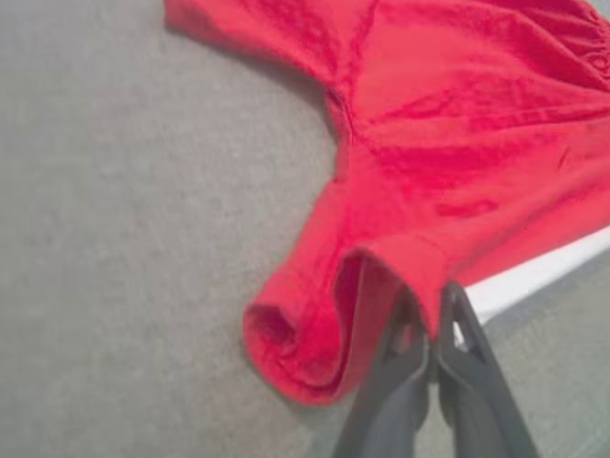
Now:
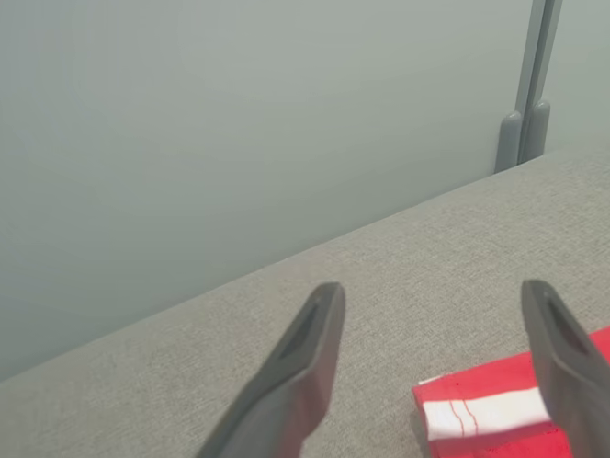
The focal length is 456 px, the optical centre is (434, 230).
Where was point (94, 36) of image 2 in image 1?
out of view
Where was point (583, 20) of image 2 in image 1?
out of view
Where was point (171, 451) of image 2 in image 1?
out of view
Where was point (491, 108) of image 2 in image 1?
out of view
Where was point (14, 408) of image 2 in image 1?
out of view
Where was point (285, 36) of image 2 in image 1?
out of view
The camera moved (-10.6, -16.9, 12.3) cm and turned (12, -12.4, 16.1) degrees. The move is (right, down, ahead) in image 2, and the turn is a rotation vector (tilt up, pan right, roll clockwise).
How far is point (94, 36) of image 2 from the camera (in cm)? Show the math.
Match in image 1: out of view, so can't triangulate
Estimated depth ≈ 30.8 cm
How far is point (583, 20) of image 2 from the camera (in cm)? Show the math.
Match in image 1: out of view, so can't triangulate
Estimated depth ≈ 66.7 cm
